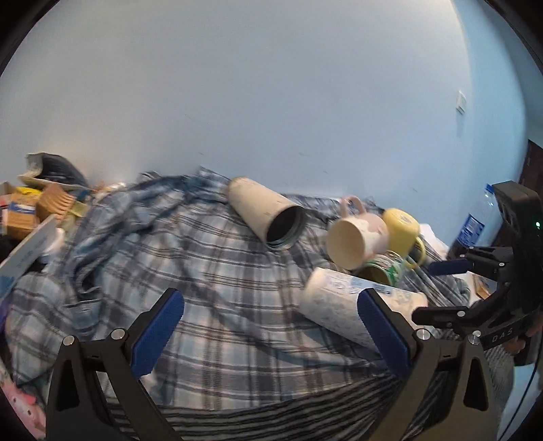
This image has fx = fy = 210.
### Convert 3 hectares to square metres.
3 hectares is 30,000 square metres.

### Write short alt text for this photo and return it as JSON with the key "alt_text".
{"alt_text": "A black robotic hand beside pale cup-like objects on a table covered with plaid cloth"}

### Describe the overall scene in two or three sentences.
A table draped in a dark plaid cloth holds several pale cup-like objects and a few other items, mostly toward the right. A black robotic hand reaches in from the right, and two dark gripper fingers show at the bottom. A plain pale wall is behind the table, and assorted clutter is on the left.

### How far back from the lens is the spot at (243, 358)?
Approx. 0.184 metres

### closer one? the cup near (339, 312) / the spot at (333, 103)
The cup near (339, 312)

### At what distance from the camera does the spot at (438, 326) appear?
Approx. 0.118 metres

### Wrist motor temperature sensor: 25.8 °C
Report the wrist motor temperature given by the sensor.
The wrist motor temperature is 25.8 °C.

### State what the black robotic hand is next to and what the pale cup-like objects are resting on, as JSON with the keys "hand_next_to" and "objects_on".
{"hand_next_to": "a white object lying on its side", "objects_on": "a plaid cloth"}

